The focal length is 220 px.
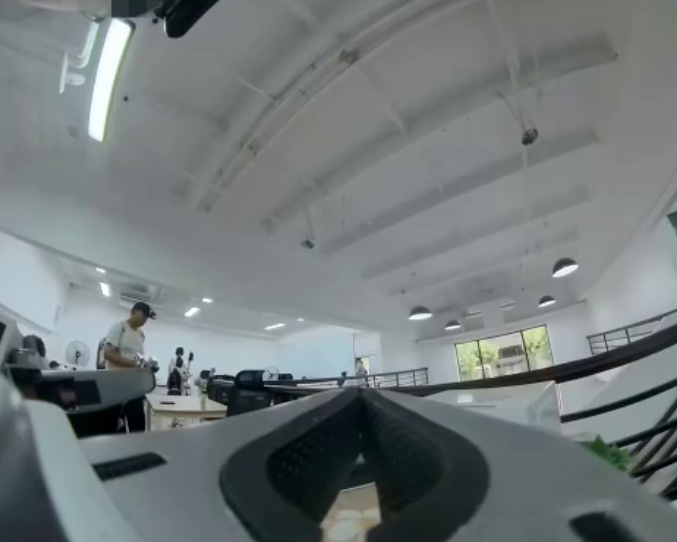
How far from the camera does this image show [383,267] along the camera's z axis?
559.9 cm

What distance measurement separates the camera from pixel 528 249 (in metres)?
4.306

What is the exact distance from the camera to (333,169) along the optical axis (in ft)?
9.827

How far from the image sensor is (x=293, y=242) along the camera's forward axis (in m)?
4.497

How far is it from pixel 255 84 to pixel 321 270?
155.86 inches

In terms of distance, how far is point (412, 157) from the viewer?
9.263 ft

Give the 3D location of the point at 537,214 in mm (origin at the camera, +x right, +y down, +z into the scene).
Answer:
(3932, -1186, 3403)

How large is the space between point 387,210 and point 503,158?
209.4 centimetres

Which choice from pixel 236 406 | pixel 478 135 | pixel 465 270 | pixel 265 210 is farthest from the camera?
pixel 465 270

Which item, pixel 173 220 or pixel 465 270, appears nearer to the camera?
pixel 173 220

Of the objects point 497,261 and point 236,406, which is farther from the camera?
point 497,261

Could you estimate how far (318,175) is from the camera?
10.107 feet

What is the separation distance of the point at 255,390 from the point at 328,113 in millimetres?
2905

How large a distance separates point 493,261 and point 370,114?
4.715 metres

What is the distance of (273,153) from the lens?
2.655 m

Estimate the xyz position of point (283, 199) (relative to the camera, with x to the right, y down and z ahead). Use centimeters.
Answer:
(-88.9, -114.3, 347.3)

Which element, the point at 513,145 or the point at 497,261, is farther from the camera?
the point at 497,261

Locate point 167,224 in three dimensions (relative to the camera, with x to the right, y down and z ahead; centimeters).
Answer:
(-277.1, -76.4, 313.4)

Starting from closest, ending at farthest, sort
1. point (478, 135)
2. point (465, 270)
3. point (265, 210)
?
point (478, 135)
point (265, 210)
point (465, 270)

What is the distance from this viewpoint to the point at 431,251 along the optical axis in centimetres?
478.9

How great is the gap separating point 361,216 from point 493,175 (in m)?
2.355

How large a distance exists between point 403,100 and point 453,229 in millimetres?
2996

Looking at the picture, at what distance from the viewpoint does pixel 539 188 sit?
9.683 feet
